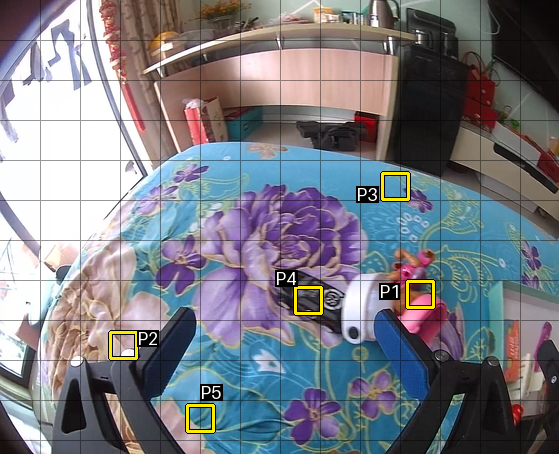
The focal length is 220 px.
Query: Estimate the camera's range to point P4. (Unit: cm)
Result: about 16.7 cm
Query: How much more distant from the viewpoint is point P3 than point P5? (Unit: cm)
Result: about 14.0 cm
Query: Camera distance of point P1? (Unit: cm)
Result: about 14.7 cm
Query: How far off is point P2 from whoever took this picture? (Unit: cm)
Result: about 16.5 cm
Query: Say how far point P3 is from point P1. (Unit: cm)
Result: about 17.8 cm
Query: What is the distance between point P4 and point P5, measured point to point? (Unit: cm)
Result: about 14.0 cm
